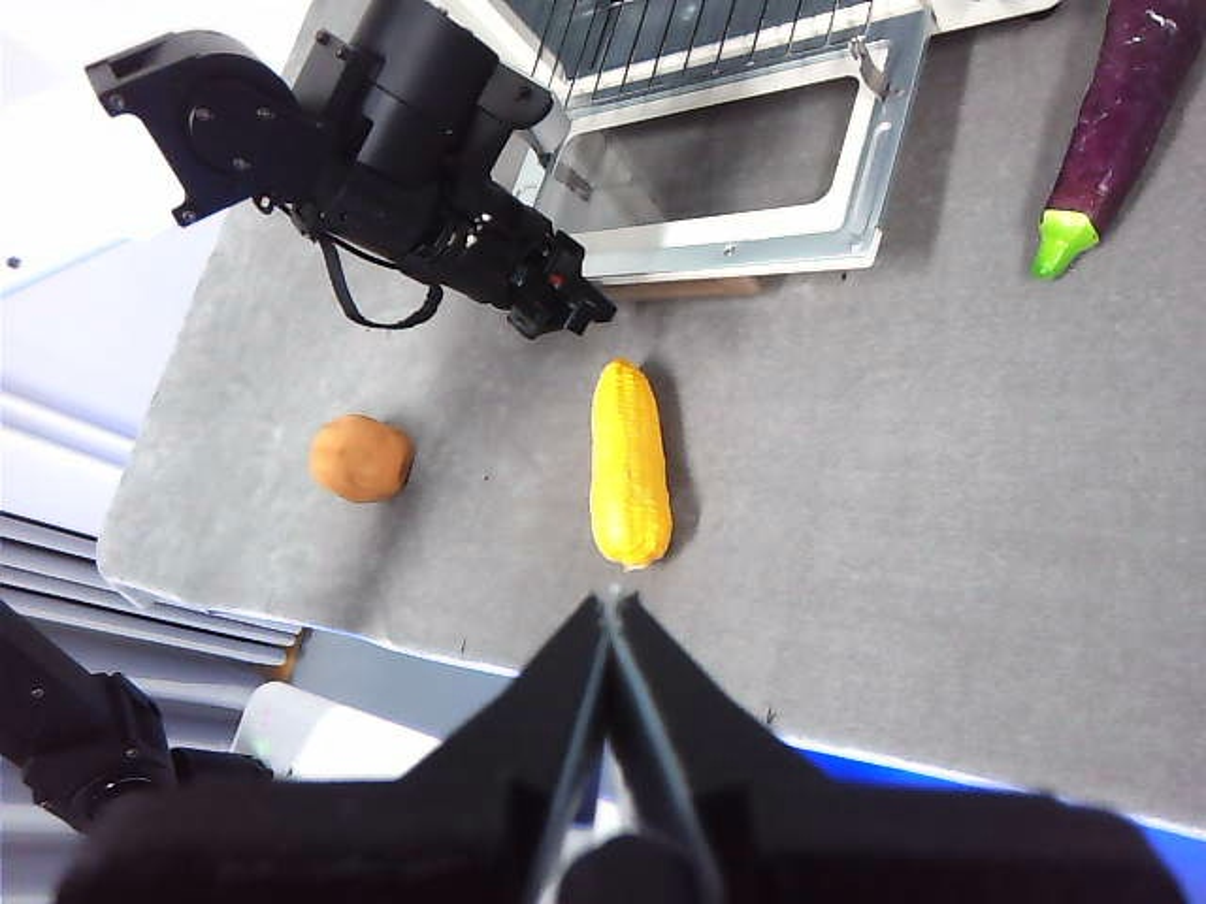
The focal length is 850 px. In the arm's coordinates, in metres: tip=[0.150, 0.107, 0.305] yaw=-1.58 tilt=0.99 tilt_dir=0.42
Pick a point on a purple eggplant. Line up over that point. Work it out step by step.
Purple eggplant: at (1154, 36)
Where the gripper would land: (994, 798)
Error right in the picture ≈ 0.143 m
Error up in the picture ≈ 0.316 m
Picture right, in the arm's axes = (cos(yaw), sin(yaw)) = (cos(-1.58), sin(-1.58)) = (-0.009, -1.000)
Picture up, in the arm's axes = (-sin(yaw), cos(yaw)) = (1.000, -0.009)
Move = error right · picture right + error up · picture up = 0.143 · (-0.009, -1.000) + 0.316 · (1.000, -0.009) = (0.315, -0.146) m
New position = tip + move = (0.150, 0.107) + (0.315, -0.146) = (0.465, -0.039) m
Length of the move = √(0.315² + (-0.146)²) = 0.347 m
Lined up before moving (within 0.02 m)? 0.347 ≥ 0.02, so no
